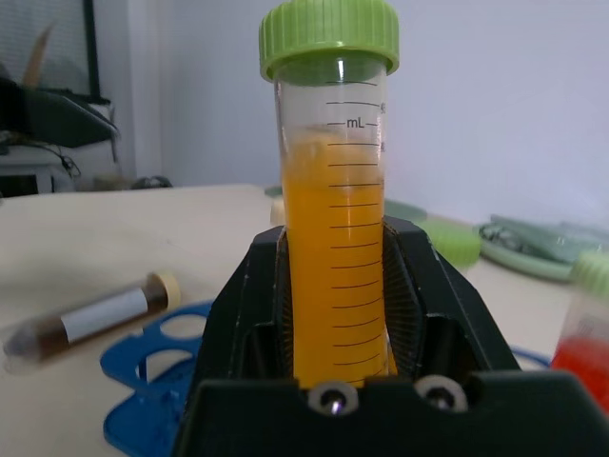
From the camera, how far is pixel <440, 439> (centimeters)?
Approximately 4.9 cm.

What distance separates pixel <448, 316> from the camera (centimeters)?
Approximately 6.4 cm.

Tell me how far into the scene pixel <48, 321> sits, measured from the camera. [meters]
Approximately 0.241 m.

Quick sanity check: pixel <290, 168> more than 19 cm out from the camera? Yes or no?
No.

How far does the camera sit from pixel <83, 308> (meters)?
Approximately 0.256 m.

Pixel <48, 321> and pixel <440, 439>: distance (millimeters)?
Approximately 266 mm.

